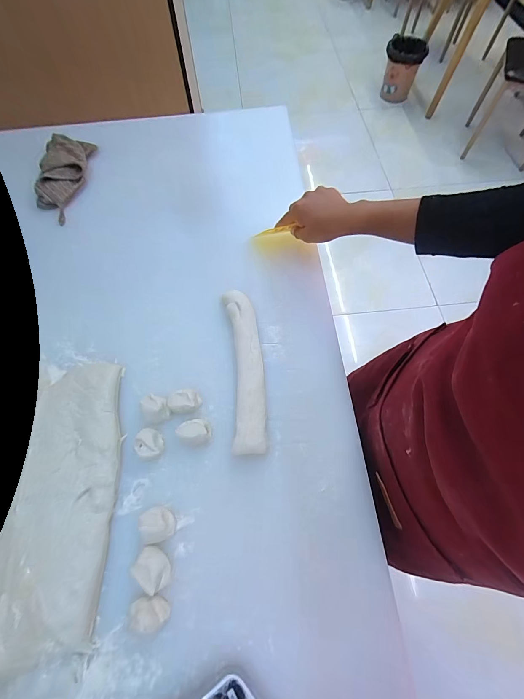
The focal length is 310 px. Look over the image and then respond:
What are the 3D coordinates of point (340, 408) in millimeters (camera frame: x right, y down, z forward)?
(111, 82, 429)

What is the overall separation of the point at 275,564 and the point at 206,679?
12.0 cm

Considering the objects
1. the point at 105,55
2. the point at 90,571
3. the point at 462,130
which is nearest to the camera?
the point at 90,571

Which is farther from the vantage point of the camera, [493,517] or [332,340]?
[332,340]

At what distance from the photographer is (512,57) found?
1691mm

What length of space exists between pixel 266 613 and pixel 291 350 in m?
0.318

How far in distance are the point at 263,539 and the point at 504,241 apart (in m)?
0.439

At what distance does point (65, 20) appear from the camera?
1096 mm

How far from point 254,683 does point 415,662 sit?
0.527 ft

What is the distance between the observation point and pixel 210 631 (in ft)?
1.083

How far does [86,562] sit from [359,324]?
4.296ft

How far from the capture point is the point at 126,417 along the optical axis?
429mm

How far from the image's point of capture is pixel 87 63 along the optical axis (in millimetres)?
1273

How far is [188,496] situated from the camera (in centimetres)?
38.7

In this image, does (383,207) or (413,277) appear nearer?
(383,207)

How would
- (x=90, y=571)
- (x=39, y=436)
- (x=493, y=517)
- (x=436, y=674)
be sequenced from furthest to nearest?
(x=39, y=436) → (x=90, y=571) → (x=436, y=674) → (x=493, y=517)

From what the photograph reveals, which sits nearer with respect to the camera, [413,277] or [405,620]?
[405,620]

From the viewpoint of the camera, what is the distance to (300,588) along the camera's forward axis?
349 mm

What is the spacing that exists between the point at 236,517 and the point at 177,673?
6.00 inches

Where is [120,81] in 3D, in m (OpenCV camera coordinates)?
(-0.652, -1.235, 1.412)

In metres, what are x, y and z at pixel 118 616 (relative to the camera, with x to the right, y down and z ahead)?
(-0.159, 0.295, 0.339)

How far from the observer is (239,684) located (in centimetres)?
29.8

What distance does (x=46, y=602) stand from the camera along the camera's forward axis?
322 mm
